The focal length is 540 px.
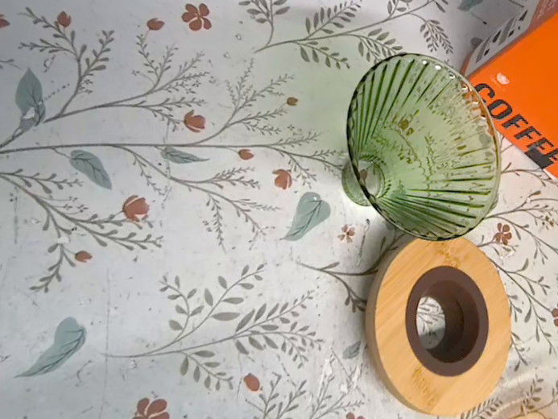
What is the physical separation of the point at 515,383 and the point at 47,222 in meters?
0.289

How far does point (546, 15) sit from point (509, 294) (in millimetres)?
182

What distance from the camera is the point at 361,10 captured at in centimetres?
37.3

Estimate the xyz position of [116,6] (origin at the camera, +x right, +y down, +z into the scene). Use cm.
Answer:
(-8.1, -10.3, 32.4)

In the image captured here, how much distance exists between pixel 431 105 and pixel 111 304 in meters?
0.189

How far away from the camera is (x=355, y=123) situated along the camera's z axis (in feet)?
0.899

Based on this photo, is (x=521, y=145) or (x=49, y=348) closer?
(x=49, y=348)

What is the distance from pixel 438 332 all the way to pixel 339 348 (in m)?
0.069

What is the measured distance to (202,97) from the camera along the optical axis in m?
0.327

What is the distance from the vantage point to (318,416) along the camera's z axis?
12.26 inches

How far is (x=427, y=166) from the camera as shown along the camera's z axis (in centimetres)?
32.2

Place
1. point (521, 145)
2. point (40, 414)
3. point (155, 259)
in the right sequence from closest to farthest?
point (40, 414) → point (155, 259) → point (521, 145)

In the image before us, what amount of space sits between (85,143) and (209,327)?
10.5 cm

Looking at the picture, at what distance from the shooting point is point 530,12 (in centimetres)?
32.1

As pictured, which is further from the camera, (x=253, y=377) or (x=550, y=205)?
(x=550, y=205)

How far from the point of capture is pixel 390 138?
0.327m

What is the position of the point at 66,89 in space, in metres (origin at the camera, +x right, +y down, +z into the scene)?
(-0.098, -0.058, 0.308)

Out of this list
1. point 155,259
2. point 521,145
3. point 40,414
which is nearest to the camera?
point 40,414

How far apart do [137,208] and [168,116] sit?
4.9cm

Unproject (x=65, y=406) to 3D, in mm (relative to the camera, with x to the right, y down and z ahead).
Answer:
(-86, 79, 282)

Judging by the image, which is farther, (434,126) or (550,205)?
(550,205)

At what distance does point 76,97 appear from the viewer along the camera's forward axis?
1.014 feet

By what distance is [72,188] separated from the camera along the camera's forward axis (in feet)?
0.986
